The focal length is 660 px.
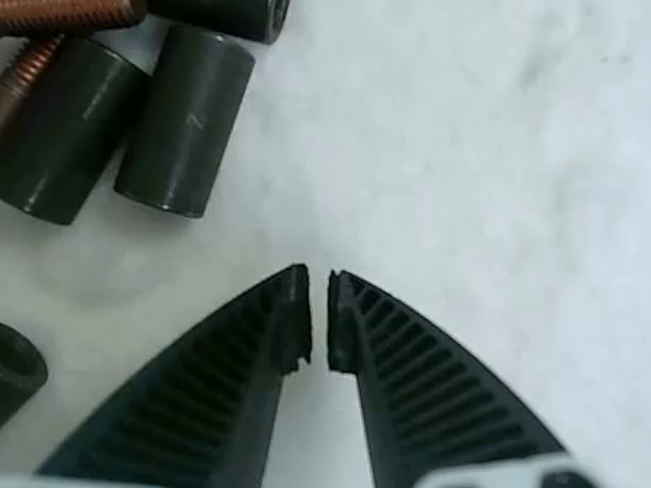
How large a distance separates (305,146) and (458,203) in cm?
3.4

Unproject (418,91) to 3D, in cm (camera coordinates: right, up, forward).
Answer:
(2.0, 3.2, 13.8)

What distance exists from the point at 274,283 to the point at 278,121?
0.125 ft

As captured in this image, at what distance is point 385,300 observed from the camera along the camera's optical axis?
117 millimetres

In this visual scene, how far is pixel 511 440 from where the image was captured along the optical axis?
88mm

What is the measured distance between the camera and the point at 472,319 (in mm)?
137

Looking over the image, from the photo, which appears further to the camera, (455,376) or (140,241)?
(140,241)

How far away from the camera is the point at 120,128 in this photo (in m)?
0.130

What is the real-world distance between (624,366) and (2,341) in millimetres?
125

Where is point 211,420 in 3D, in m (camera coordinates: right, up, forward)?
(-0.015, -0.024, 0.091)

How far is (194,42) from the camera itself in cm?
12.1

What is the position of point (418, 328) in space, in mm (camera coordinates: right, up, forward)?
(16, -14, 112)

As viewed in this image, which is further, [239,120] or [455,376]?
[239,120]

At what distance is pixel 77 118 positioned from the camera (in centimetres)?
12.4

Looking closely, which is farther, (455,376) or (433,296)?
(433,296)

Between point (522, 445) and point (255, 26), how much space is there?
0.296 feet

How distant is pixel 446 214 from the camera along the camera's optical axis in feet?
0.451

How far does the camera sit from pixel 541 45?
0.136 metres

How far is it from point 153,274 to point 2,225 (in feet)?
0.114

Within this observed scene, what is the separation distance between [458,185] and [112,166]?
0.240 feet

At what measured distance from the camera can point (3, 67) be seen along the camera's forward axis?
5.63 inches
